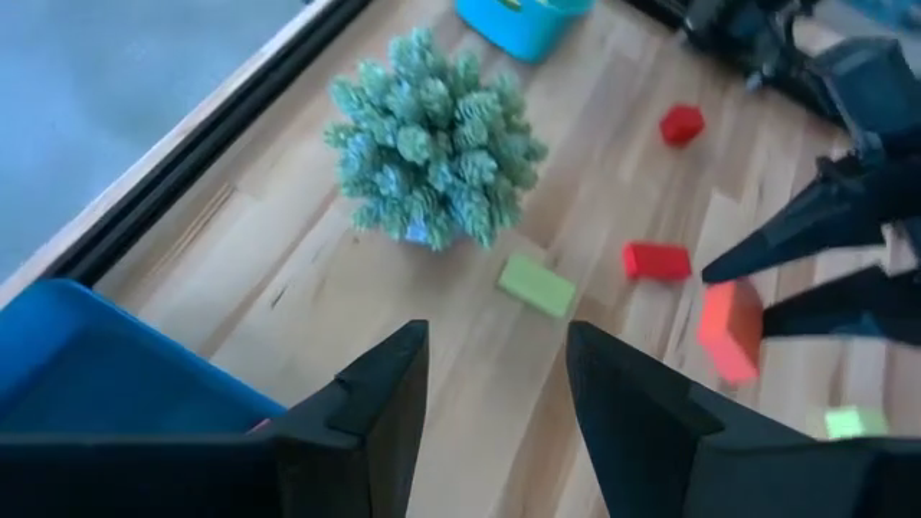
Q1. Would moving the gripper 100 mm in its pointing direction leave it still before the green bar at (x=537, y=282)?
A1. Yes.

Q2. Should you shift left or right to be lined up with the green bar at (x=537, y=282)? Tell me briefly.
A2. I'm going with right.

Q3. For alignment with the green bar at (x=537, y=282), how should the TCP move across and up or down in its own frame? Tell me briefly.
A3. Shift 50 mm right and 93 mm down.

